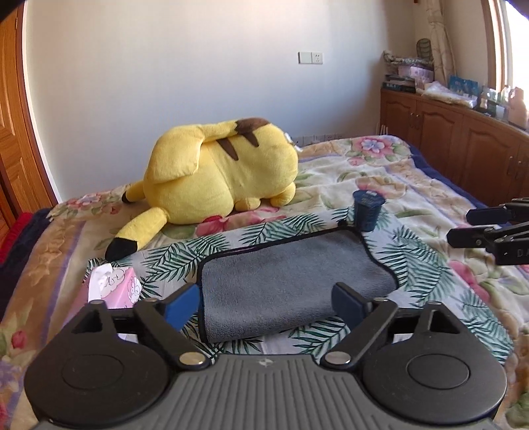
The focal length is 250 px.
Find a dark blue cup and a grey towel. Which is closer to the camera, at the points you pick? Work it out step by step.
Dark blue cup: at (367, 212), depth: about 44.1 cm
Grey towel: at (291, 278), depth: about 37.0 cm
Compare the depths: 37.0 < 44.1
Answer: grey towel
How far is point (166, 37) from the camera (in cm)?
101.4
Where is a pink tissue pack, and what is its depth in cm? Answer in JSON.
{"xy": [112, 288], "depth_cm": 30.3}
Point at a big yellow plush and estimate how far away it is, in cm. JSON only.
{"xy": [218, 172], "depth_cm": 54.0}
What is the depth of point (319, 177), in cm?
72.6
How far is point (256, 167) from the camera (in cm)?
55.5
